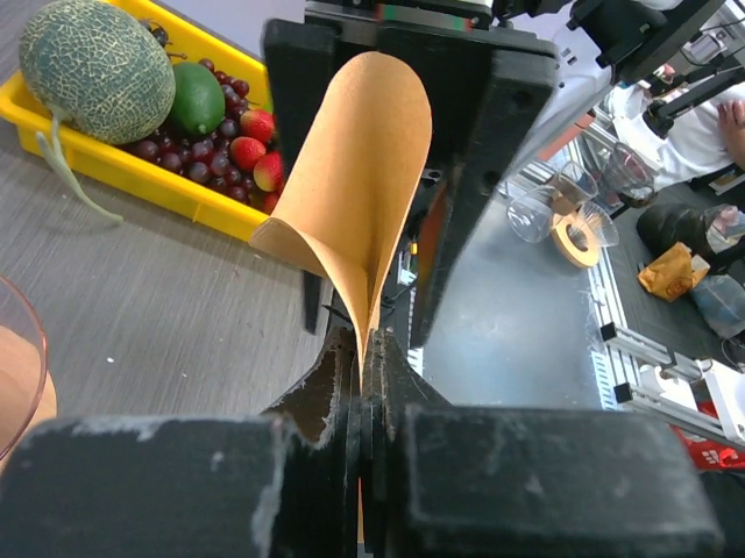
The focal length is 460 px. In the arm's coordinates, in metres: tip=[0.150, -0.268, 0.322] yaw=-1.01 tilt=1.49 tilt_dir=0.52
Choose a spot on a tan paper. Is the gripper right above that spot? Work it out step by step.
Tan paper: at (334, 226)
Spot straight below the gripper: (190, 490)
Gap right in the picture: about -0.025 m (measured in the arm's xy plane; from this camera angle, the point appears right of the landing spot)
Gap up in the picture: about 0.013 m
Picture right, in the arm's axes = (cos(yaw), sin(yaw)) = (cos(-1.01), sin(-1.01)) = (0.532, -0.847)
Picture up, in the arm's axes = (-sin(yaw), cos(yaw)) = (0.847, 0.532)
Move = gap right * picture right + gap up * picture up = -0.025 * (0.532, -0.847) + 0.013 * (0.847, 0.532) = (-0.002, 0.028) m
New position = tip + move = (0.150, -0.268) + (-0.002, 0.028) = (0.148, -0.240) m
Distance to move = sqrt((-0.002)^2 + 0.028^2) = 0.028 m
Lined up (within 0.02 m)? 0.028 >= 0.02, so no
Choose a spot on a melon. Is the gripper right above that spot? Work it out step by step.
Melon: at (94, 66)
Spot straight below the gripper: (190, 490)
Gap right in the picture: about -0.160 m
Gap up in the picture: about 0.280 m
Picture right, in the arm's axes = (cos(yaw), sin(yaw)) = (cos(-1.01), sin(-1.01)) = (0.532, -0.847)
Picture up, in the arm's axes = (-sin(yaw), cos(yaw)) = (0.847, 0.532)
Move = gap right * picture right + gap up * picture up = -0.160 * (0.532, -0.847) + 0.280 * (0.847, 0.532) = (0.152, 0.284) m
New position = tip + move = (0.150, -0.268) + (0.152, 0.284) = (0.302, 0.016) m
Distance to move = sqrt(0.152^2 + 0.284^2) = 0.322 m
Lined up (within 0.02 m)? 0.322 >= 0.02, so no
